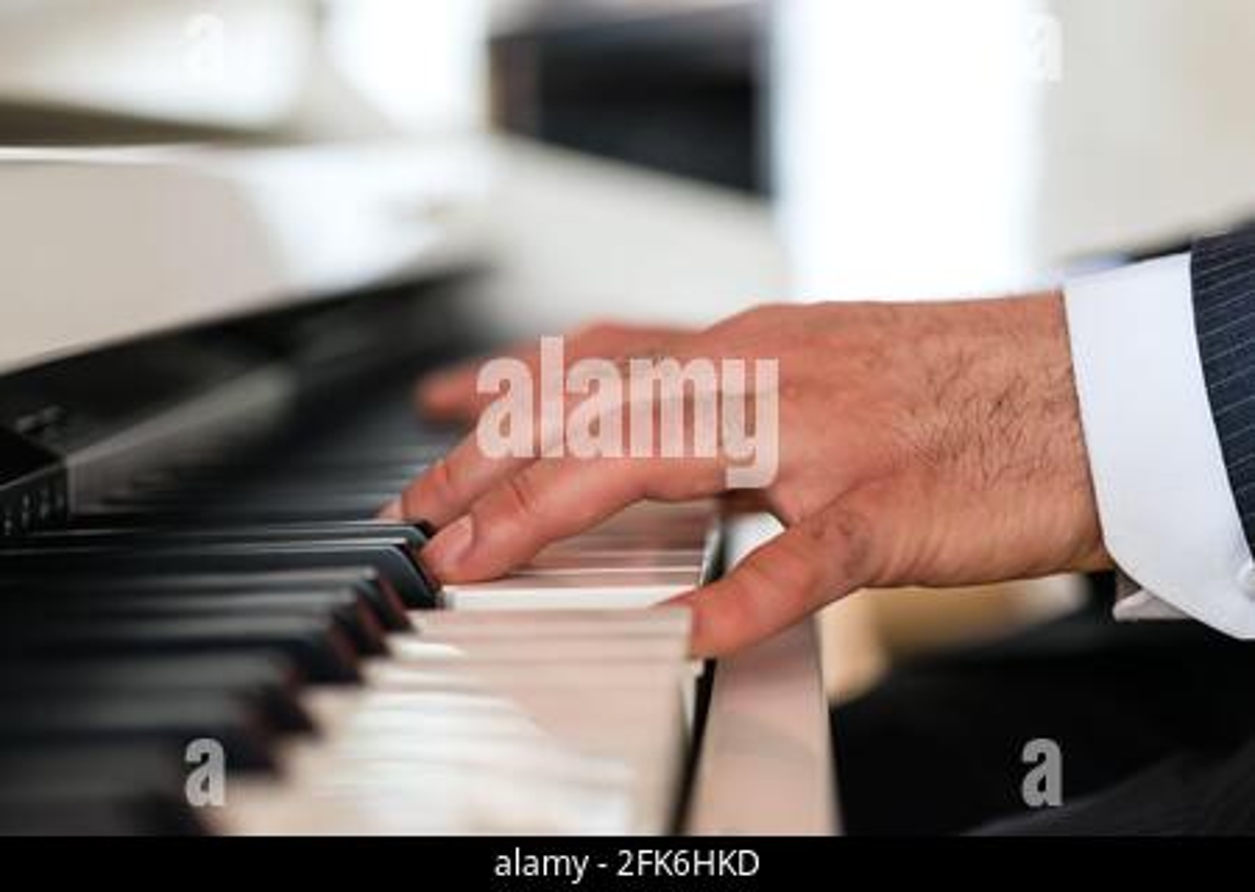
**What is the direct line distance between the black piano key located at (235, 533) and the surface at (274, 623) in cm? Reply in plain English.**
~9.1 centimetres

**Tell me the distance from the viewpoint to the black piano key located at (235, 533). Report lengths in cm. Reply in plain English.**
Looks like 63.8 centimetres.

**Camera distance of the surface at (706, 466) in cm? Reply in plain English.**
I'd say 63.6 centimetres.

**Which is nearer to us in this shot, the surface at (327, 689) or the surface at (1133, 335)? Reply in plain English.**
The nearer one is the surface at (327, 689).

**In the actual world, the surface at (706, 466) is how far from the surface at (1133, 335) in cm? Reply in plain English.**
Close to 12.0 centimetres.

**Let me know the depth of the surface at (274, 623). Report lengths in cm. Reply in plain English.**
Estimated at 55.1 centimetres.

